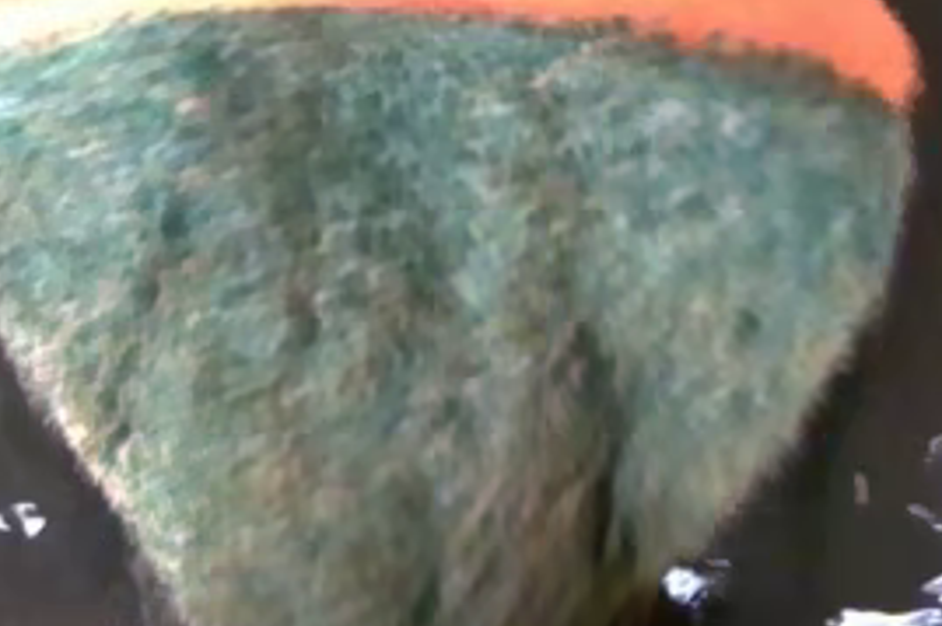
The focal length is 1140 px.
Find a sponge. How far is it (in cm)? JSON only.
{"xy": [414, 183], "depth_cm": 7.4}
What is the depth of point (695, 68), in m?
0.075
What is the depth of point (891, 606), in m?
0.095
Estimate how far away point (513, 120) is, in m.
0.074
